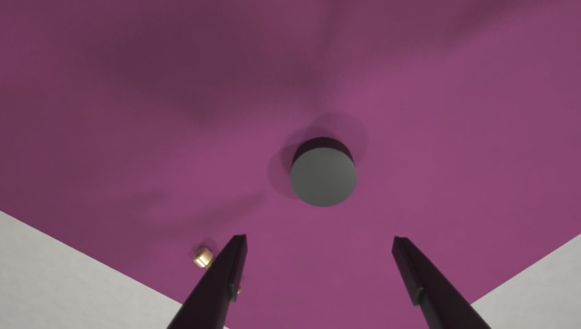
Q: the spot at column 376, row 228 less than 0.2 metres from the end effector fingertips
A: Yes.
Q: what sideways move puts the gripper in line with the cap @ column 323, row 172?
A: Right by 0.007 metres.
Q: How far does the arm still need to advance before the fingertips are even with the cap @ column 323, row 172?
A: 0.070 metres.
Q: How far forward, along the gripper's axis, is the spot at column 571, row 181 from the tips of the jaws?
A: 0.083 metres.
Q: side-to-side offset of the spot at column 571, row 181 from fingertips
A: Right by 0.192 metres.
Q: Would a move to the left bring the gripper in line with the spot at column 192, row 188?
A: Yes.
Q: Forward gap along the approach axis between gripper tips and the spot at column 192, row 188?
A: 0.097 metres.
